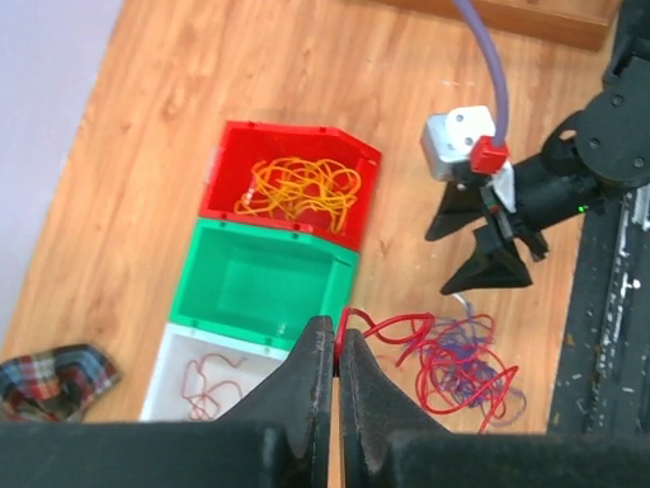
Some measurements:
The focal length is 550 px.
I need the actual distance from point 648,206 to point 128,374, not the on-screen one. approx. 62.6 cm
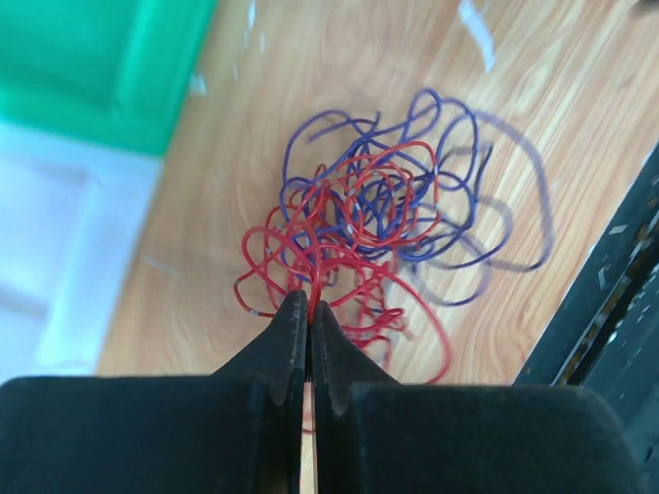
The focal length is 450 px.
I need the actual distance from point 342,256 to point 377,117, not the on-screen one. approx. 7.2 cm
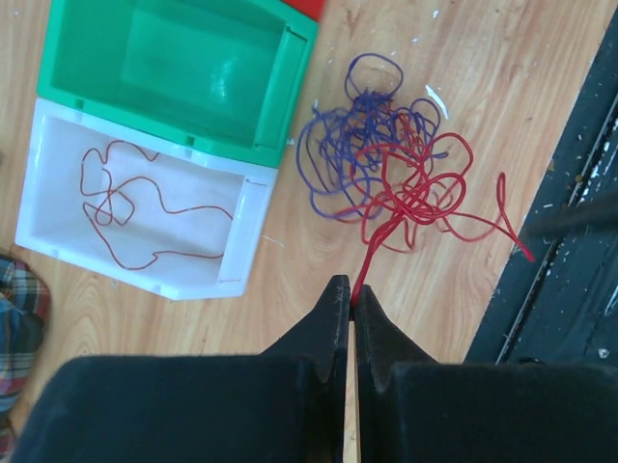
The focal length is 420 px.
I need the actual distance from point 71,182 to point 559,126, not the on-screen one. approx. 42.6 cm
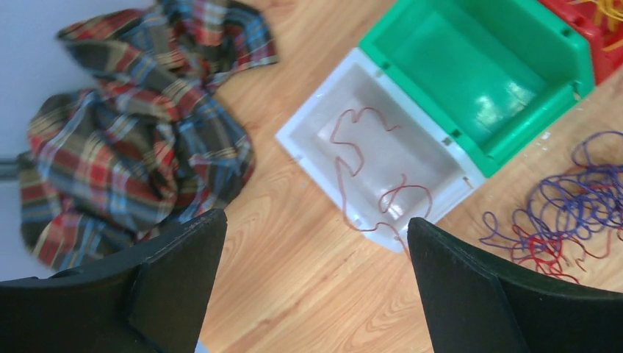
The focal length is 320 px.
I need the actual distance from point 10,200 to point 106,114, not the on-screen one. approx. 21.5 cm
